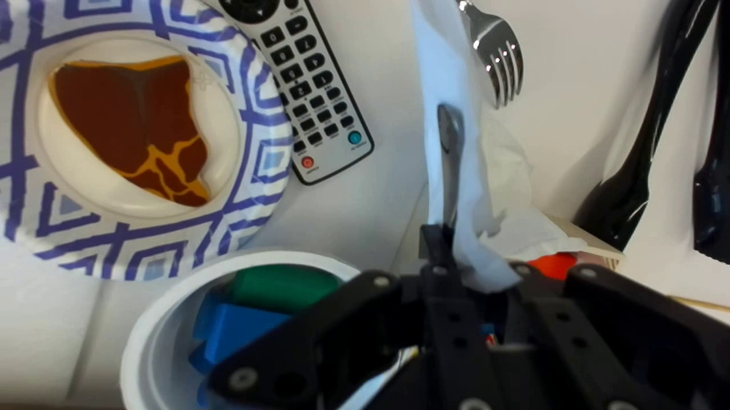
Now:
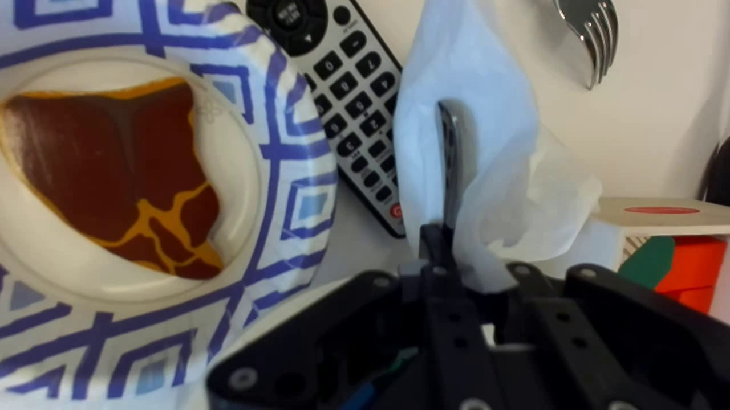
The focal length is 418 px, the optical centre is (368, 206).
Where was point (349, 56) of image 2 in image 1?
[291, 33]
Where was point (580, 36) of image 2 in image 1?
[487, 66]
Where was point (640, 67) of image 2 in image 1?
[544, 102]
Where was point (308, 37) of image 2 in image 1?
[260, 12]
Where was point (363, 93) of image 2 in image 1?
[296, 65]
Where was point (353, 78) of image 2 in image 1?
[291, 51]
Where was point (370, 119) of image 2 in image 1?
[298, 86]
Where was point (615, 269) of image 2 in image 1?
hidden
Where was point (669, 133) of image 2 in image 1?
[559, 162]
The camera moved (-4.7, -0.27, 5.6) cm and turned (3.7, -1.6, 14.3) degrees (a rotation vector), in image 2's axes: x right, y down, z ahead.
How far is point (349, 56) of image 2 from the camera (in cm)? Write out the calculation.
Same point in image 1: (291, 33)
Lens distortion: small
Corrected for the turn = (291, 33) rotated by (-3.7, 1.6, -14.3) degrees = (269, 86)
Parallax in x = 269 - 349 = -80 px
Pixels from centre = 269 - 368 = -99 px
Depth = (focal length · move right - pixels from centre · move ahead) / parallax = (418 · (-4.7) - (-99) · 5.6) / (-80) = (-1964.6 - (-554.4)) / (-80) = -1410.2 / (-80) = 17.6 cm
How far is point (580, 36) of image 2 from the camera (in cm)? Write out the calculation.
Same point in image 1: (487, 66)
Lens distortion: small
Corrected for the turn = (487, 66) rotated by (-3.7, 1.6, -14.3) degrees = (462, 68)
Parallax in x = 462 - 580 = -118 px
Pixels from centre = 462 - 368 = 94 px
Depth = (focal length · move right - pixels from centre · move ahead) / parallax = (418 · (-4.7) - 94 · 5.6) / (-118) = (-1964.6 - 526.4) / (-118) = -2491 / (-118) = 21.1 cm
